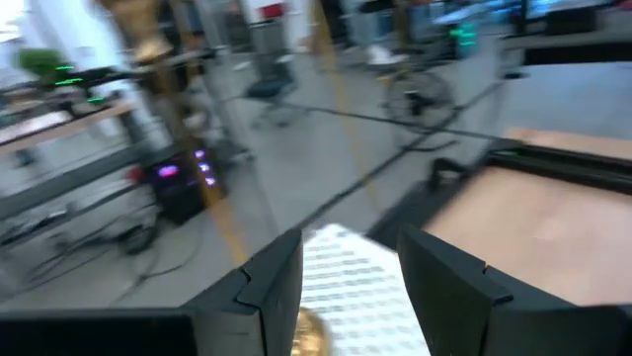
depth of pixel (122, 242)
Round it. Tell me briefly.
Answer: The depth of pixel (122, 242) is 2.1 m.
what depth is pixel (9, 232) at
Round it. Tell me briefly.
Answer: The range from the camera to pixel (9, 232) is 2.1 m.
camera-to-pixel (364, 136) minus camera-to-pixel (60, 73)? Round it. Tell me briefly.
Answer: The depth gap between pixel (60, 73) and the farther pixel (364, 136) is 0.9 m.
